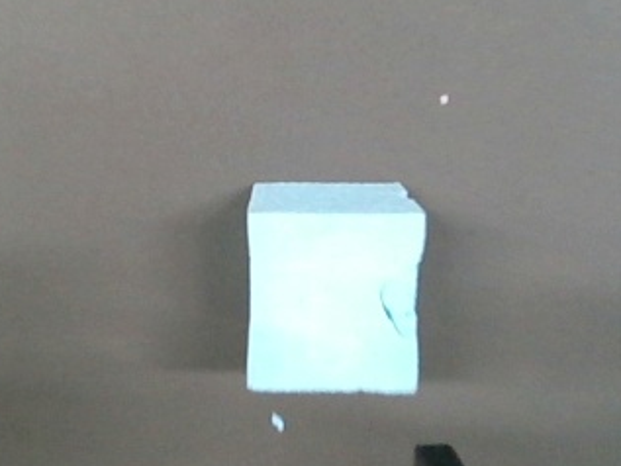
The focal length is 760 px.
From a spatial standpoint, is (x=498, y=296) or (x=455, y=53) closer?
(x=455, y=53)

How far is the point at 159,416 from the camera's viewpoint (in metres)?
0.321

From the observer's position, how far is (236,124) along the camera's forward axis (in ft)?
0.971

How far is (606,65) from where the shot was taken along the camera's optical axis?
29.9 centimetres

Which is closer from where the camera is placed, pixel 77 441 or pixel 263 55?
pixel 263 55

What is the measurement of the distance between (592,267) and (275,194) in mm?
133

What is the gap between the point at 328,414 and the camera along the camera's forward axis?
325 millimetres

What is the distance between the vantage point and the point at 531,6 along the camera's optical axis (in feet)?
0.959

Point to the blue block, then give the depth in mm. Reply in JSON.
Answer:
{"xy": [335, 288], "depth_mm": 252}

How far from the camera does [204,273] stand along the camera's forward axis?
1.013 ft

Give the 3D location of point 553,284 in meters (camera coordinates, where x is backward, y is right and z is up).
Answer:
(-0.317, 0.097, -0.021)

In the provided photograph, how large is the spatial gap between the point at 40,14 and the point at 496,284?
0.691ft

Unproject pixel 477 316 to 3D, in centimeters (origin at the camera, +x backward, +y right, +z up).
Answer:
(-31.9, 6.7, -3.4)

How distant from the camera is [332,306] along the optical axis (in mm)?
253

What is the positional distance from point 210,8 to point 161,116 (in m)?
0.046

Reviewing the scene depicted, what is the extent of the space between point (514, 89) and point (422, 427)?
0.144 meters

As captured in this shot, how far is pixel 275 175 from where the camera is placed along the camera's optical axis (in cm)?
30.1
